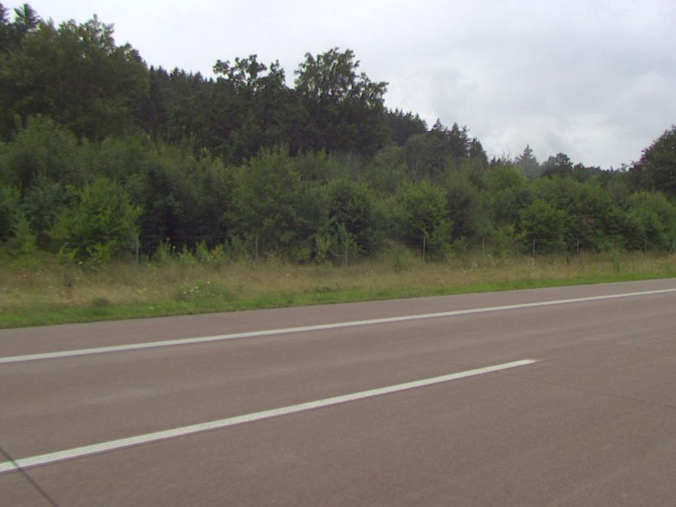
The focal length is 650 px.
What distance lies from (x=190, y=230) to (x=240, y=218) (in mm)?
3637

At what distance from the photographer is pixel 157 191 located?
34.4 meters

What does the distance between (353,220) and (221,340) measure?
86.4 feet

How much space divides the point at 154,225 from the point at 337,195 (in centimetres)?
989

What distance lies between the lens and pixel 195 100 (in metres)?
69.3

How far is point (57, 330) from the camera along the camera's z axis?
1020cm

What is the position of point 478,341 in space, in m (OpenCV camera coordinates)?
(2.01, 1.20, 9.42)

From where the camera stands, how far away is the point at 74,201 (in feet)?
99.4

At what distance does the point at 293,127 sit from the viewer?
67.9m

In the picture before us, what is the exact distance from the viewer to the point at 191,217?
113 ft

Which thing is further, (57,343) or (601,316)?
(601,316)

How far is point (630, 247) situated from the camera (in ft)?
177

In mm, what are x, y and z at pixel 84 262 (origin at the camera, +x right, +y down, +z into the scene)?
(-10053, 326, 25938)

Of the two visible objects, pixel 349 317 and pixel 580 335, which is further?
pixel 349 317

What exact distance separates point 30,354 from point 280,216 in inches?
998

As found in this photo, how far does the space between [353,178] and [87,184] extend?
745 inches

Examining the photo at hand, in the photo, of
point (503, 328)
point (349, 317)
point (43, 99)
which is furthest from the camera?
point (43, 99)

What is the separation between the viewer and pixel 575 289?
18739 mm

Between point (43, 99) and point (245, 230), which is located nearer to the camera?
point (245, 230)

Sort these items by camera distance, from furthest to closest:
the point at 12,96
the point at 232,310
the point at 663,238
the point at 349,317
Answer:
the point at 12,96
the point at 663,238
the point at 232,310
the point at 349,317

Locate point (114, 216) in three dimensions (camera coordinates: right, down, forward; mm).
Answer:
(-9279, -1471, 27112)

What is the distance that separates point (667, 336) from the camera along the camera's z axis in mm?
10048

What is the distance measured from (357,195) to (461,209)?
882 cm
